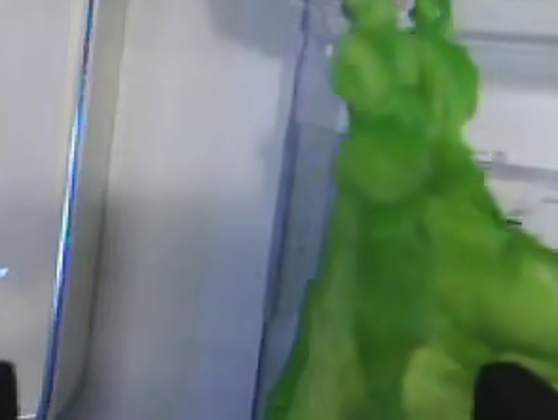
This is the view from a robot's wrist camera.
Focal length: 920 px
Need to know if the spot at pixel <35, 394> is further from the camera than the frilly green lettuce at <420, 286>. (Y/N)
Y
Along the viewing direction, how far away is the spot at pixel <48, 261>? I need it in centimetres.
23.5 centimetres from the camera.
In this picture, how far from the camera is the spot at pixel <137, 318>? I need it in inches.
The camera is 9.0 inches from the spot at pixel <137, 318>.
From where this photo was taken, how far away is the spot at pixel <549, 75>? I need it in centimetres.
Estimated at 18.9 centimetres.
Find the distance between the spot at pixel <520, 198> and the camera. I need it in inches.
Looks like 7.5 inches.
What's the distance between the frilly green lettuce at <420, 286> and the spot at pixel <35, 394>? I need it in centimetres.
I get 14.7 centimetres.
